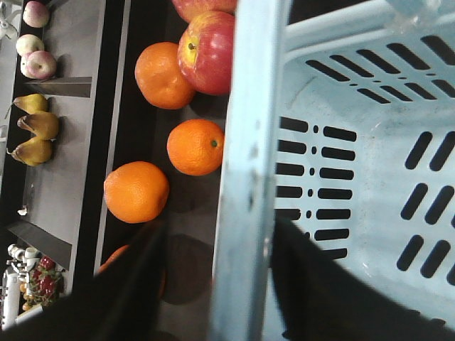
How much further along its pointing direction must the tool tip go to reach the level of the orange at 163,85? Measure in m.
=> 0.369
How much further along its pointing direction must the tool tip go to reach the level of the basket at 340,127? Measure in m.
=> 0.175
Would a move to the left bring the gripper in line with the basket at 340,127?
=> No.
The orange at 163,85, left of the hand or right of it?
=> left
